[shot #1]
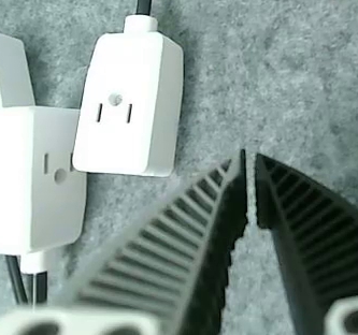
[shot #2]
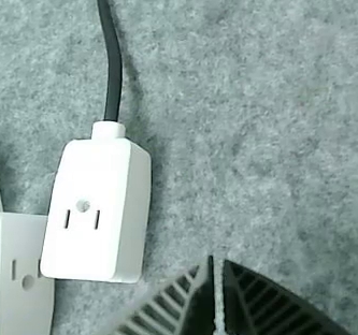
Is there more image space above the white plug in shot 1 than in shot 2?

no

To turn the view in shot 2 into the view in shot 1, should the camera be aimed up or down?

down

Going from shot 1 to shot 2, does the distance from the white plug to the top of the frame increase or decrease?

increase

